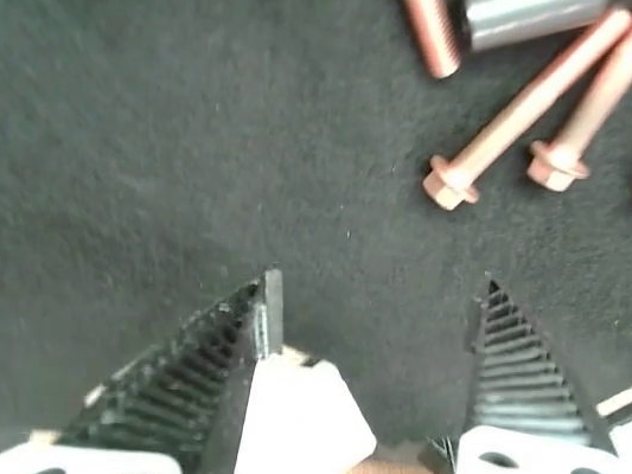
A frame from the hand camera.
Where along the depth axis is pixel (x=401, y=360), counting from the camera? 23.6 centimetres
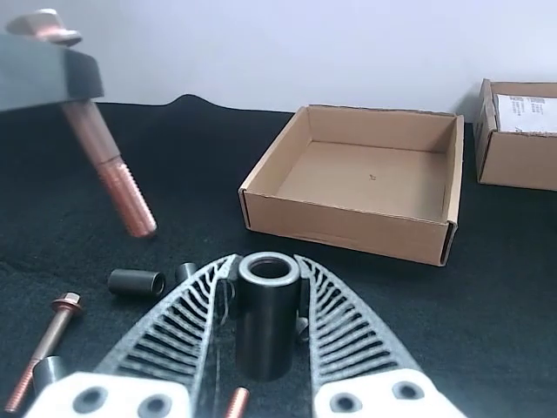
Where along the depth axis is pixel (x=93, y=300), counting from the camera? 28.0 centimetres
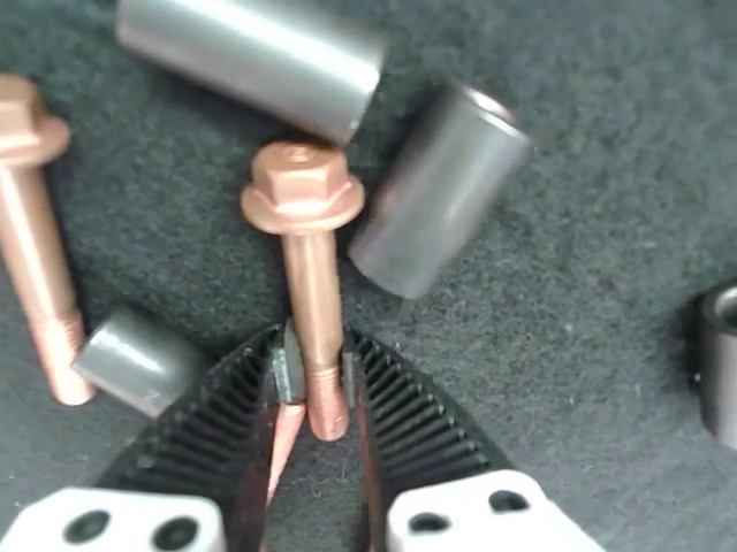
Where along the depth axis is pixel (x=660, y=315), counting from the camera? 14.0 centimetres
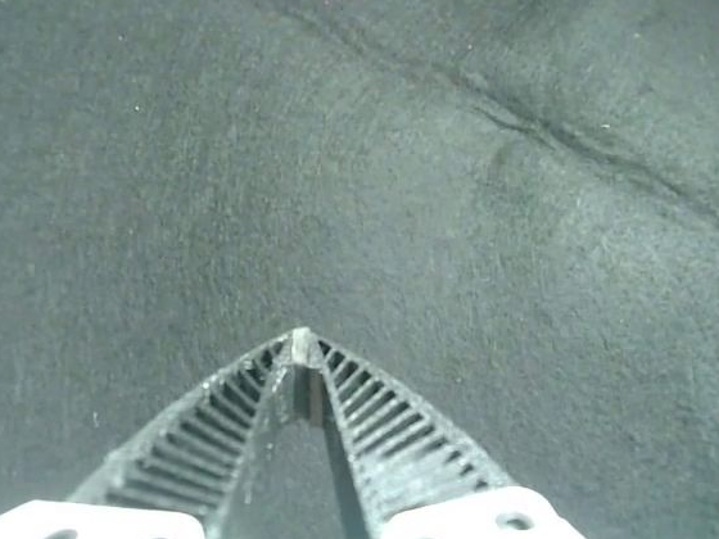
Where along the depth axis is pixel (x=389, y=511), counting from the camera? 8.3 centimetres
